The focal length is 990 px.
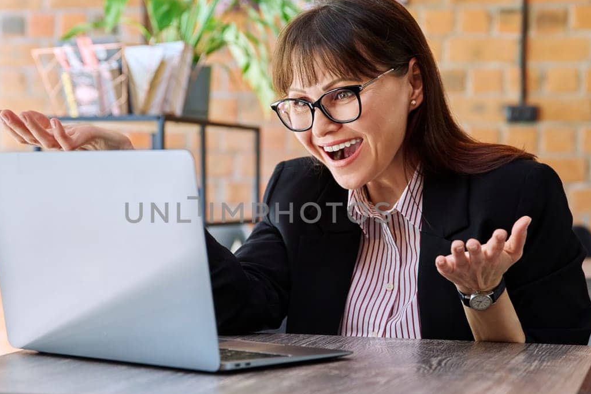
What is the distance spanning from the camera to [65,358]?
1.08 m

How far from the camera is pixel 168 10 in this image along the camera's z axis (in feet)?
8.50

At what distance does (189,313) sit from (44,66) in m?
3.01

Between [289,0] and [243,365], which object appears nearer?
[243,365]

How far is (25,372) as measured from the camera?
98 centimetres

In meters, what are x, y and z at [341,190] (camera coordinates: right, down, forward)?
(0.07, -0.01, 1.63)

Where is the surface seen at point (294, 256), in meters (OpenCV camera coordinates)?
(0.00, 0.10, 1.59)

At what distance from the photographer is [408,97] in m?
1.58

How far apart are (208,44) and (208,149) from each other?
1200mm

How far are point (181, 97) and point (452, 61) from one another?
4.86 ft

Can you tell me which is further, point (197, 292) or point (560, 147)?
point (560, 147)

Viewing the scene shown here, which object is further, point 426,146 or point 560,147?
point 560,147

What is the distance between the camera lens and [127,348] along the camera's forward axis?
3.33 ft

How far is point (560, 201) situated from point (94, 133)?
68 cm

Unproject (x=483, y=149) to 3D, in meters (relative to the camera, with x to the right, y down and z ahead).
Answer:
(0.30, -0.07, 1.57)

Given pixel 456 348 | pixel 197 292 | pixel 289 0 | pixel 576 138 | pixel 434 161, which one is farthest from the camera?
pixel 576 138

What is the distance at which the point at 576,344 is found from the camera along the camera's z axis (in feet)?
4.56

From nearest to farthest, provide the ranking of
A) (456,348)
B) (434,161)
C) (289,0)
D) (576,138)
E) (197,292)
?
(197,292) < (456,348) < (434,161) < (289,0) < (576,138)

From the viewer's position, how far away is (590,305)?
1433 mm

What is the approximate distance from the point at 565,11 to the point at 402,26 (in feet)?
7.63

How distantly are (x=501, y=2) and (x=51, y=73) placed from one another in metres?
1.75

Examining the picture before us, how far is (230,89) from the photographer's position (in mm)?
3956

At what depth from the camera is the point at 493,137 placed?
375 centimetres
